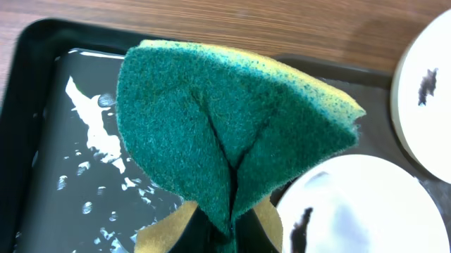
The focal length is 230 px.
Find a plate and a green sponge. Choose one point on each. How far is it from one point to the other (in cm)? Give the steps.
Plate: pixel (375, 215), depth: about 23.2 cm
Green sponge: pixel (226, 115), depth: about 6.5 cm
Difference across the image: about 18.0 cm
Depth difference = 23.2 - 6.5 = 16.7 cm
Straight-line distance = sqrt(difference across the image^2 + depth difference^2) = sqrt(18.0^2 + 16.7^2) = 24.6 cm
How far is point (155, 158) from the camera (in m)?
0.073
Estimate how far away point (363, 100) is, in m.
0.248
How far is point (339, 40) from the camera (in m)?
0.255
